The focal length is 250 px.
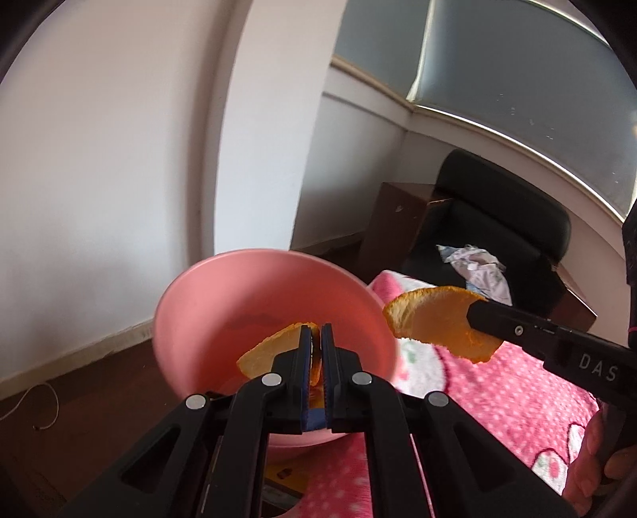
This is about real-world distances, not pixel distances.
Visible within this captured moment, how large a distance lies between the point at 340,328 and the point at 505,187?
1.200 meters

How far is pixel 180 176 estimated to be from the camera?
52.5 centimetres

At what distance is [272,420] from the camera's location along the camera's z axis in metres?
0.065

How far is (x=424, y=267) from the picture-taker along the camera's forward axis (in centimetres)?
75.2

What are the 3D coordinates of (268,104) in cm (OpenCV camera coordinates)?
(-11.2, -38.9, 47.2)

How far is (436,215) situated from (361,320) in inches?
30.53

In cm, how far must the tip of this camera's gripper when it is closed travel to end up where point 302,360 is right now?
3.9

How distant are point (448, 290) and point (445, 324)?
0.022 m

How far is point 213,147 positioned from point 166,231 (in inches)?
10.55

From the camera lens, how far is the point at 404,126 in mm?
1261

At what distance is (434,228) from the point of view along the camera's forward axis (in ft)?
3.066

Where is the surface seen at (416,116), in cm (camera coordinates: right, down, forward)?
(62.2, -95.9, 121.5)

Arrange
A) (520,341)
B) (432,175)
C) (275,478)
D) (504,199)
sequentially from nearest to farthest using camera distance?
(520,341)
(275,478)
(504,199)
(432,175)

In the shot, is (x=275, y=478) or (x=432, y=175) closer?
(x=275, y=478)

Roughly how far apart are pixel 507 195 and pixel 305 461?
1314mm

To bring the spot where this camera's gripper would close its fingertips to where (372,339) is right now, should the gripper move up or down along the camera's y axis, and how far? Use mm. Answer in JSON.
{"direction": "down", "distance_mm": 39}

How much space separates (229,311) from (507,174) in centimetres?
136.9

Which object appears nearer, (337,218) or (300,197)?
(300,197)

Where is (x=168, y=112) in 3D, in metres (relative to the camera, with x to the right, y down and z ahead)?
(-0.345, -0.368, 0.404)

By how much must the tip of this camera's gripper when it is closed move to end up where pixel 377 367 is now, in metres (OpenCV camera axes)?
(0.058, 0.058, 0.085)

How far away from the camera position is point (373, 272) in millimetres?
913

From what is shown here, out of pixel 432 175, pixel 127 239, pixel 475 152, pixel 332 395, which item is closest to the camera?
pixel 332 395

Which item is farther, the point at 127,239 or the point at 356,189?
the point at 356,189

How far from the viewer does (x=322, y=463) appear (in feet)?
0.608

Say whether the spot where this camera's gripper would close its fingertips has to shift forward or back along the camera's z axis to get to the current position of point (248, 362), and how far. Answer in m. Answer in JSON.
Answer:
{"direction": "forward", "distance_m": 0.020}

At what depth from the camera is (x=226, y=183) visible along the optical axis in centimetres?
52.8

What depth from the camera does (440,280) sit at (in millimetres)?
710
